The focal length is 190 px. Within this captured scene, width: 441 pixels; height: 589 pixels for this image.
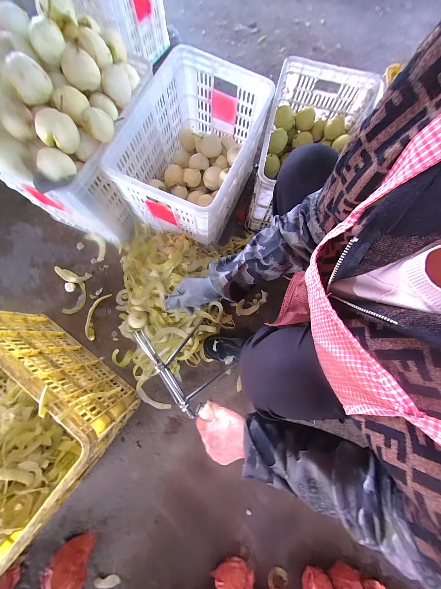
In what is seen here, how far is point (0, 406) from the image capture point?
0.547 meters

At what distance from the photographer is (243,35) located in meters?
1.081

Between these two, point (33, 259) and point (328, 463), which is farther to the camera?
point (33, 259)

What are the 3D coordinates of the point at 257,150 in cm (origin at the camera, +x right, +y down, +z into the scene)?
(15.2, -59.7, 77.6)

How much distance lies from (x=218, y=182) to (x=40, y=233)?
29.36 inches

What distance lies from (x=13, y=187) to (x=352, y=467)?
1.060 meters

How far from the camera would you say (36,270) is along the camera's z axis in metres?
0.732

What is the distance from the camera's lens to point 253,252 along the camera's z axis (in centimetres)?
38.1

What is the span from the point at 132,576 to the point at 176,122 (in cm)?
152.7

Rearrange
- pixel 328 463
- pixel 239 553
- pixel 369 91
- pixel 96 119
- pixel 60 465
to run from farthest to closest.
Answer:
pixel 369 91 > pixel 239 553 > pixel 60 465 > pixel 96 119 > pixel 328 463

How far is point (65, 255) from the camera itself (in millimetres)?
750

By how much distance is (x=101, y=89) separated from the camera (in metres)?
0.494

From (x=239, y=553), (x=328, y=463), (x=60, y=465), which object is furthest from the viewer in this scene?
(x=239, y=553)

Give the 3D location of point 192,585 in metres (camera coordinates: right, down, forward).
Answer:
(-0.086, 0.896, 0.577)

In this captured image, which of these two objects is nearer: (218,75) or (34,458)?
(34,458)

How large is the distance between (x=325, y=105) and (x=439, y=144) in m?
0.929

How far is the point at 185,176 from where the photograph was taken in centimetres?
68.2

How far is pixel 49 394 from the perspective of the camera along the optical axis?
16.68 inches

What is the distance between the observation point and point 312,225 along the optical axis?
312 millimetres

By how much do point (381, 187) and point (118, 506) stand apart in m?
1.031

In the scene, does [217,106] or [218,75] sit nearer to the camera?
[218,75]

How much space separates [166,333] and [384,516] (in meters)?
0.570

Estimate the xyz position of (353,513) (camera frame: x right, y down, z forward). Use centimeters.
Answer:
(17.5, 28.7, 24.6)
